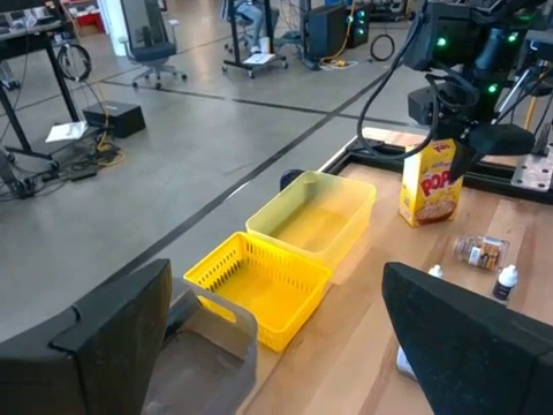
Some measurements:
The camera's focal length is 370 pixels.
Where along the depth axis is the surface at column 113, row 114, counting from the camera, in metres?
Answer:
3.094 metres.
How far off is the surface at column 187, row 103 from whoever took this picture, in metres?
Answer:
Maybe 3.764 metres.
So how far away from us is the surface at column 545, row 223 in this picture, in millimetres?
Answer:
Approximately 586 millimetres.
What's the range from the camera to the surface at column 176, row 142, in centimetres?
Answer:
The surface at column 176, row 142 sits about 303.1 centimetres away.
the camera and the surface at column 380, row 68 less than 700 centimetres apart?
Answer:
Yes.
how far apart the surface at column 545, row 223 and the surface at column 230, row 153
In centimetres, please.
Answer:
It comes to 234.8 centimetres.
